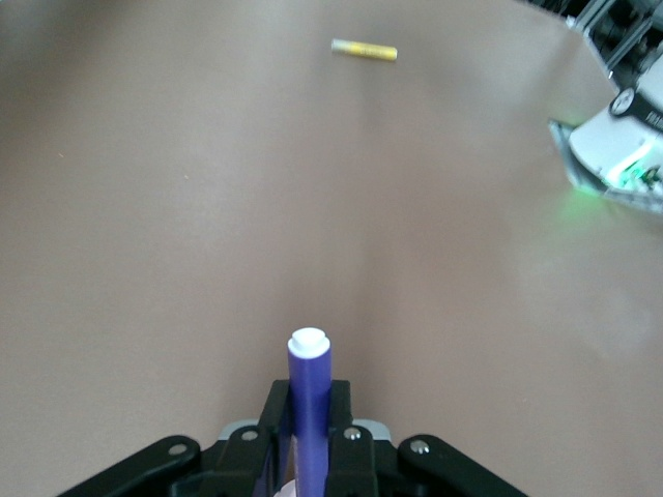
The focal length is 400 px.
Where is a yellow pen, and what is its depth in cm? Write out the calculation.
Location: (359, 49)
Endpoints: (331, 44), (396, 54)
Span in pixels = √((396 - 331)² + (54 - 44)²) = 66 px
True span ≈ 12.5 cm
Distance from the camera = focal length × true span / span in pixels = 400 × 12.5 / 66 = 75.8 cm
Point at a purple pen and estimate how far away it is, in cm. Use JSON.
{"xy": [309, 347], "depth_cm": 14.7}
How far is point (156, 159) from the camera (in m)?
0.476
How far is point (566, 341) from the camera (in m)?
0.508
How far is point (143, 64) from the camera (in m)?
0.555
